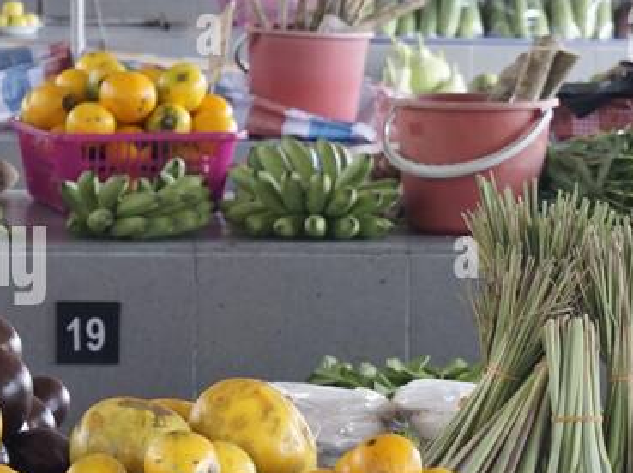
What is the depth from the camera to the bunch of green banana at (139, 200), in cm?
523.8
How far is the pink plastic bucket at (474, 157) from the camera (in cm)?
506.6
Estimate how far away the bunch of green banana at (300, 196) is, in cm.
526.6
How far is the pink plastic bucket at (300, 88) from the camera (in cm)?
604.3
